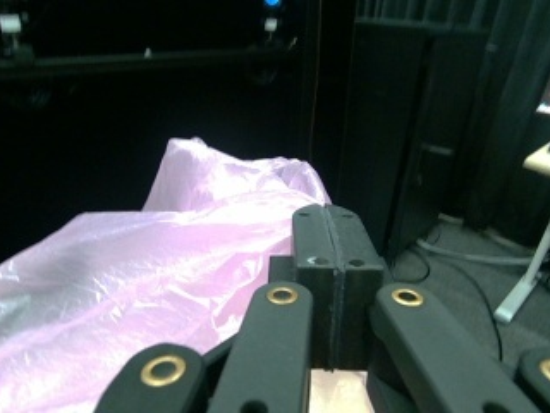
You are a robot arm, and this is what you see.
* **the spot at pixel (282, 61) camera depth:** 145 cm.
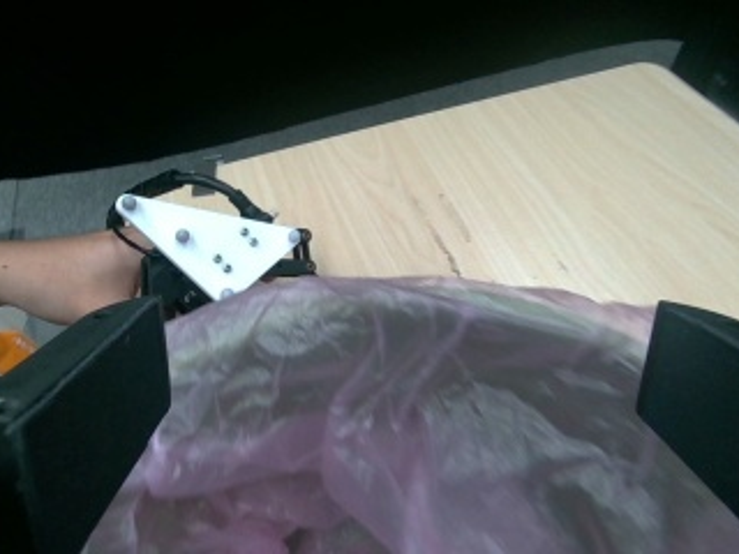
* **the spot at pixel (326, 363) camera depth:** 14 cm.
